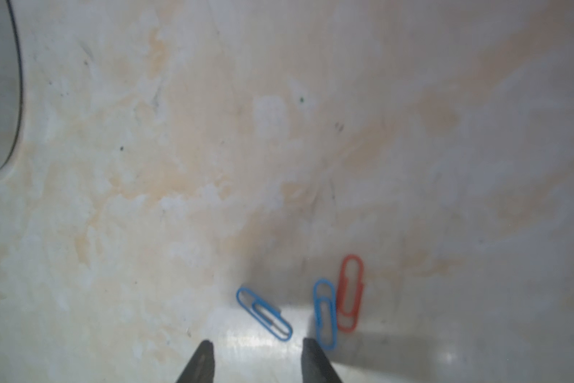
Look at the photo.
Q: quick check: the blue paperclip near <322, 298> left or right of the tool tip
A: Right, that's it.
Q: Estimate how much forward motion is left before the fingertips come level with the red paperclip near <349, 258>. (in inches)
A: 0.2 in from the fingertips.
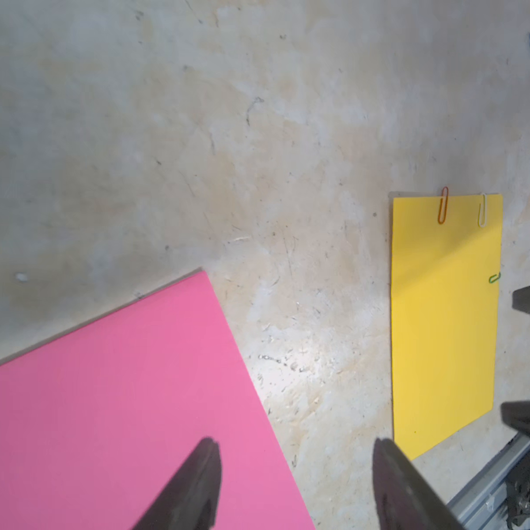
Q: quick check: the red paperclip near <444, 195> left or right of the tool tip
A: Right, that's it.
Q: Estimate how much forward motion is left before the fingertips come level with the red paperclip near <444, 195>. (in inches)
A: 7.1 in from the fingertips.
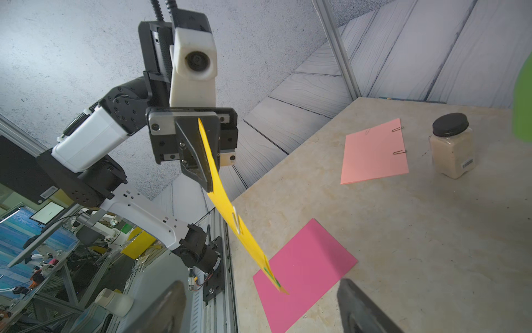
Q: quick check: the pink sheet near <313, 261> left or right of the tool tip
A: Right, that's it.
Q: Estimate how much forward motion is left before the fingertips come level with the pink sheet near <313, 261>. (in inches)
A: 8.5 in from the fingertips.
